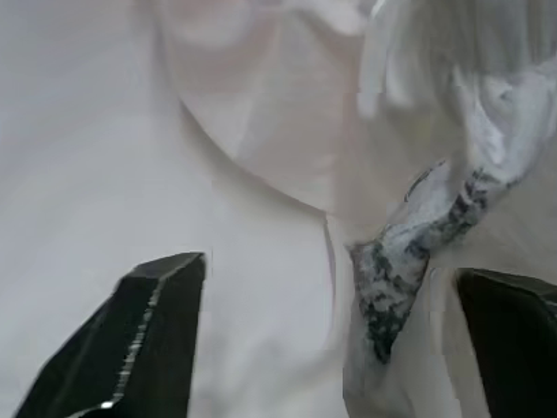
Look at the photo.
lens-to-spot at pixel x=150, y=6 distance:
0.226 metres
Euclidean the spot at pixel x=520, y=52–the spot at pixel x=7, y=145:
0.162 metres
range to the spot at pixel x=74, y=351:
0.065 metres
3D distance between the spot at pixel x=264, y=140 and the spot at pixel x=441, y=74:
0.100 metres
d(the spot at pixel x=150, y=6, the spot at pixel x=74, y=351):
0.191 metres
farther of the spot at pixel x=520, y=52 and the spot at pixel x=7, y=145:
the spot at pixel x=7, y=145
